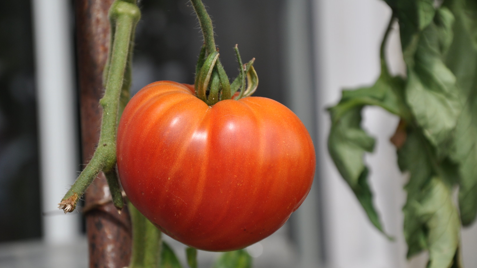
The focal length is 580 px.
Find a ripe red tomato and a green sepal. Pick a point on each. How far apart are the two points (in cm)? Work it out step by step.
Ripe red tomato: at (213, 165), depth ≈ 24.8 cm
Green sepal: at (206, 75), depth ≈ 26.7 cm
Offset in the image plane ≈ 4.2 cm
Depth offset = 26.7 - 24.8 = 1.9 cm
Straight-line distance = √(offset in the image plane² + depth offset²) = √(4.2² + 1.9²) = 4.6 cm
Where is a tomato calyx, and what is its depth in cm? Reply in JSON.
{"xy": [219, 79], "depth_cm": 27.1}
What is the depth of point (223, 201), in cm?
24.9
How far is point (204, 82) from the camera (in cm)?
26.8
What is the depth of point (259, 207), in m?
0.250
